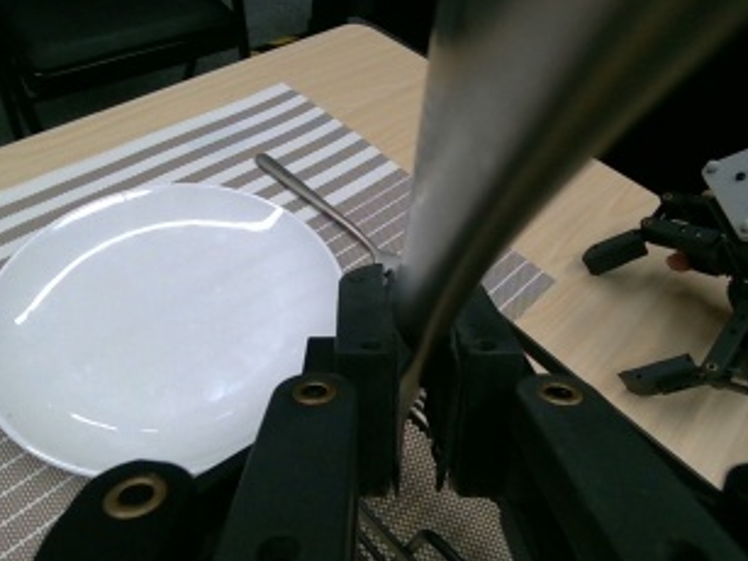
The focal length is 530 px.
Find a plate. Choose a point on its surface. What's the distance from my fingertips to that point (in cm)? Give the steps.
Where the fingertips would meet: at (408, 320), depth: about 11.4 cm
Plate: at (157, 303), depth: about 31.3 cm
Ahead = object depth - fingertip depth = 31.3 - 11.4 = 19.9 cm
Right of the fingertips: about -13.2 cm
Down from the fingertips: about 0.3 cm
Distance = sqrt(ahead^2 + right^2 + down^2) = sqrt(19.9^2 + (-13.2)^2 + 0.3^2) = 23.9 cm
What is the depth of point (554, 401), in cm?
7.1
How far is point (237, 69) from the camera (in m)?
0.487
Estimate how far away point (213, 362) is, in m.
0.293
